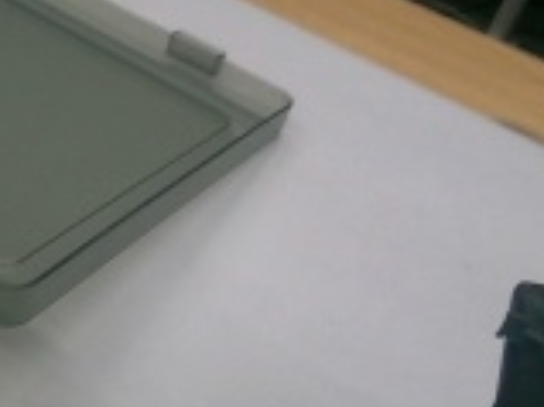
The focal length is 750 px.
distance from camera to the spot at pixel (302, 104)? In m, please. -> 0.271 m
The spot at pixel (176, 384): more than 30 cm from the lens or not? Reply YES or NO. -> NO
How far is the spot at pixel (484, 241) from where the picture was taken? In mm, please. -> 242 mm
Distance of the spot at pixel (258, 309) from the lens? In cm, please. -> 20.0 cm
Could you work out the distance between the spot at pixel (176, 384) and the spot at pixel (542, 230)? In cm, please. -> 13.6 cm
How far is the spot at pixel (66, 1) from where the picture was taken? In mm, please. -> 283 mm
